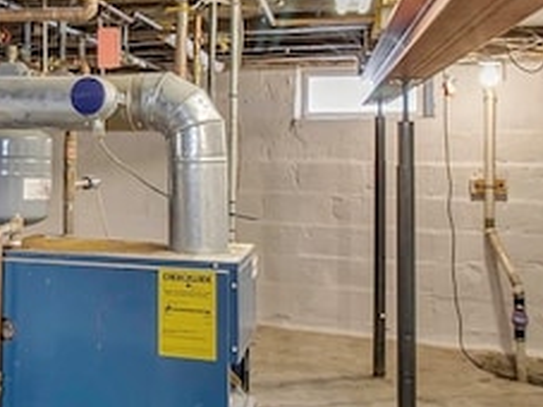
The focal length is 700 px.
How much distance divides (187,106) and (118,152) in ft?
12.0

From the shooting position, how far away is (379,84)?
3.12 m

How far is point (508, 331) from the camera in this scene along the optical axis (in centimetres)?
532

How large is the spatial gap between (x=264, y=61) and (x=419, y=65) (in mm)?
2793

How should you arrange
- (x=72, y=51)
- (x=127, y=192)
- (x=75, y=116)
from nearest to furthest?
(x=75, y=116) < (x=72, y=51) < (x=127, y=192)

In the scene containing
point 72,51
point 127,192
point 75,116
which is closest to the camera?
point 75,116

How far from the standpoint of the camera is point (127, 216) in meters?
5.58

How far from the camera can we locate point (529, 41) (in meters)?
4.40

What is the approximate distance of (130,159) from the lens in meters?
5.55

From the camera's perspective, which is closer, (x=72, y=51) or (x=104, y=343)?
(x=104, y=343)

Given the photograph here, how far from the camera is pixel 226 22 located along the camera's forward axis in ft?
13.6

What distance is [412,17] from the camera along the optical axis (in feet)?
6.37

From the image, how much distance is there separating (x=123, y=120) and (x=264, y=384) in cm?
246

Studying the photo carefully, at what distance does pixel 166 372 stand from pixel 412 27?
3.71 ft

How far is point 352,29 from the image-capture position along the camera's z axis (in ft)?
13.7

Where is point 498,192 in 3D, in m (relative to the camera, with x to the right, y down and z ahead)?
(1.42, -0.09, 5.23)

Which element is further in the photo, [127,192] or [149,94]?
[127,192]

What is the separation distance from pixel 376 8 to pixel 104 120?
6.02ft

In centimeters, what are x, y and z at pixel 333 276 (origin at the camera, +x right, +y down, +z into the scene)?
(39, 52, 546)

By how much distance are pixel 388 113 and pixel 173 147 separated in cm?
341

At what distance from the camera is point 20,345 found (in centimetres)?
199

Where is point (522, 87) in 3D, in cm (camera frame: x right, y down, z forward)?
(158, -79, 520)
